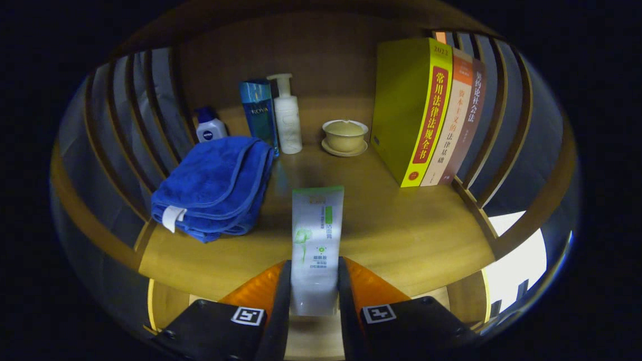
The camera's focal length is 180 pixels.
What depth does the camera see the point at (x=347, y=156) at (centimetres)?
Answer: It's about 34.3 cm away.
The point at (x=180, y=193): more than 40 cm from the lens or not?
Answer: nope
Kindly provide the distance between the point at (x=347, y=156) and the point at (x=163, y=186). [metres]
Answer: They're about 0.326 m apart.
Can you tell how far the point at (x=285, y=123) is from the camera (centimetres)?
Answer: That's 31.9 cm.
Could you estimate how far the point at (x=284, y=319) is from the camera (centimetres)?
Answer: Looks like 5.8 cm.
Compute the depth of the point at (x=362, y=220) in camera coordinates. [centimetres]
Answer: The depth is 22.6 cm.
